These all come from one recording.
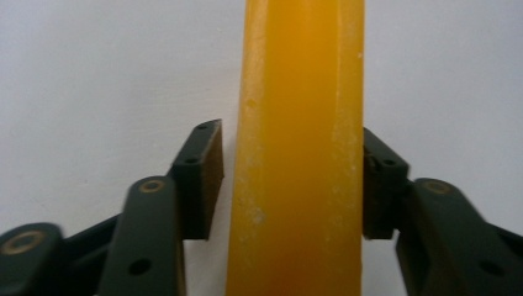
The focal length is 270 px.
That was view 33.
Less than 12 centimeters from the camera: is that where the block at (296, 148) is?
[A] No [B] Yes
B
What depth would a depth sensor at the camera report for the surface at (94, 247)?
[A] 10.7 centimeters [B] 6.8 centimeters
B
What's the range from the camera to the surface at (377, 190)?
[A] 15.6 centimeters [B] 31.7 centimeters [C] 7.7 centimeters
C
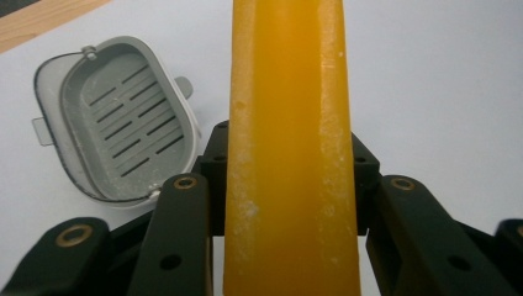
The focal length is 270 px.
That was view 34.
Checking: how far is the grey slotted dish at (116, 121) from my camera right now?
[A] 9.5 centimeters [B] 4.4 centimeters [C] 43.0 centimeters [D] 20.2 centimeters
D
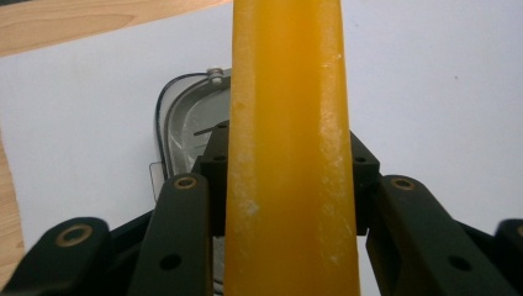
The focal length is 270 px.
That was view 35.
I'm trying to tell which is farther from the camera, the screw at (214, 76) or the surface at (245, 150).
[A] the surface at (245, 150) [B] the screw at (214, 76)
B
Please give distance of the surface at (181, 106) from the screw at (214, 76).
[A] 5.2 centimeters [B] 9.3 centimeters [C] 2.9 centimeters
C
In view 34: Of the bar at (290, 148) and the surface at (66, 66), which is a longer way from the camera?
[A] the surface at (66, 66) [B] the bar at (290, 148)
A
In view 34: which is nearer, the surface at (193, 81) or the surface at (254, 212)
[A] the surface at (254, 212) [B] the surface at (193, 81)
A
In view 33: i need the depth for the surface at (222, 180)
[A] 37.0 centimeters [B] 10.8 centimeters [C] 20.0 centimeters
B
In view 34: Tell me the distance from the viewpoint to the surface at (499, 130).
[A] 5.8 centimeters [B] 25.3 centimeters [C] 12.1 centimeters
B
